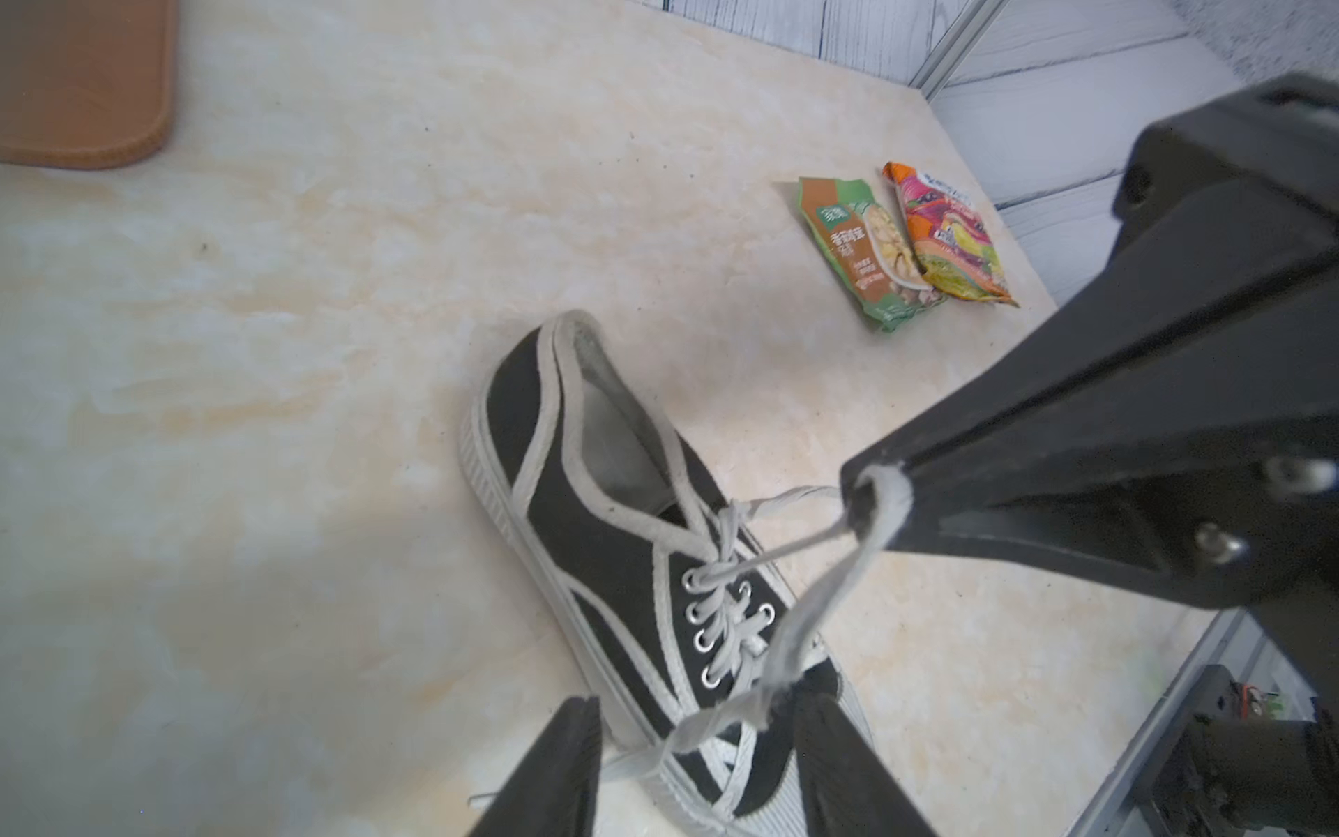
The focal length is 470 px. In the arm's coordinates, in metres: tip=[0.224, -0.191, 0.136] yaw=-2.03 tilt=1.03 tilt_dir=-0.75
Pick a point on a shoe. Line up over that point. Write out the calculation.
Shoe: at (602, 498)
Spot straight below the gripper: (560, 710)
Offset right in the picture: about -0.008 m, ignoring height (the point only appears right of the landing spot because of the viewpoint)
Offset up in the picture: about 0.061 m
Picture right, in the arm's axes = (cos(yaw), sin(yaw)) = (cos(-2.03), sin(-2.03)) = (-0.443, -0.896)
Picture up, in the arm's axes = (-sin(yaw), cos(yaw)) = (0.896, -0.443)
Move = offset right * picture right + offset up * picture up = -0.008 * (-0.443, -0.896) + 0.061 * (0.896, -0.443) = (0.058, -0.020) m
Target = tip + move = (0.224, -0.191) + (0.058, -0.020) = (0.282, -0.211) m
Distance to move = sqrt(0.058^2 + (-0.020)^2) = 0.061 m
Lined up already (within 0.02 m)? 0.061 >= 0.02, so no
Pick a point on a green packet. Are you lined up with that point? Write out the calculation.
Green packet: at (858, 234)
Spot straight below the gripper: (560, 710)
Offset right in the picture: about 0.213 m
Offset up in the picture: about 0.345 m
Picture right, in the arm's axes = (cos(yaw), sin(yaw)) = (cos(-2.03), sin(-2.03)) = (-0.443, -0.896)
Picture up, in the arm's axes = (-sin(yaw), cos(yaw)) = (0.896, -0.443)
Move = offset right * picture right + offset up * picture up = 0.213 * (-0.443, -0.896) + 0.345 * (0.896, -0.443) = (0.215, -0.344) m
Target = tip + move = (0.224, -0.191) + (0.215, -0.344) = (0.439, -0.535) m
Distance to move = sqrt(0.215^2 + (-0.344)^2) = 0.406 m
Lined up (within 0.02 m)? 0.406 >= 0.02, so no
